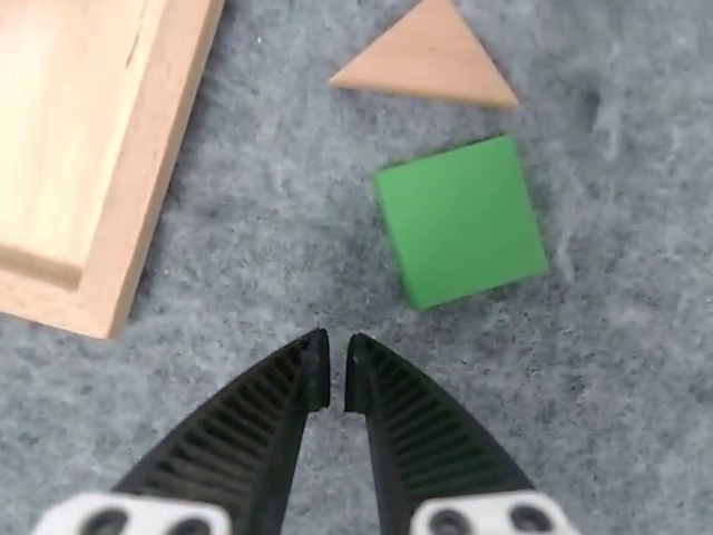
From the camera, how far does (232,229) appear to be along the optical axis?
12.9cm

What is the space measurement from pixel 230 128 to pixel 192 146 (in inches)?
0.41

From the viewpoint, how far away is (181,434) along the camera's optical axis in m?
0.090

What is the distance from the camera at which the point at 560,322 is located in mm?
137

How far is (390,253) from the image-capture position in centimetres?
13.2

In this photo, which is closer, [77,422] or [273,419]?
[273,419]

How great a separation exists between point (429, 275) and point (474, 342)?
0.084 feet

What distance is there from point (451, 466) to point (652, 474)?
90 mm

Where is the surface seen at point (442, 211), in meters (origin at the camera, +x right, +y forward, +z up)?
(0.018, 0.123, 0.014)

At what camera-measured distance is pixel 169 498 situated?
0.251 ft

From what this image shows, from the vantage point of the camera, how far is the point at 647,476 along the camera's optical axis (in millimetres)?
142

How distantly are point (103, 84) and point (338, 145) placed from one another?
5.9cm

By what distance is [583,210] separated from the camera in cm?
13.6

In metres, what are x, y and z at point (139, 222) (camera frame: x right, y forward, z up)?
(-0.054, 0.118, 0.011)

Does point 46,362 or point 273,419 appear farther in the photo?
point 46,362

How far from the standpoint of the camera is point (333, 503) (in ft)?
0.441

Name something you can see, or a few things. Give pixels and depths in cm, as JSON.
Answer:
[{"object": "green square", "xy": [459, 220], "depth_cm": 12.3}, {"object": "tan wooden triangle", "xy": [427, 57], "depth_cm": 12.3}]

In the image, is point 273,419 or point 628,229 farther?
point 628,229
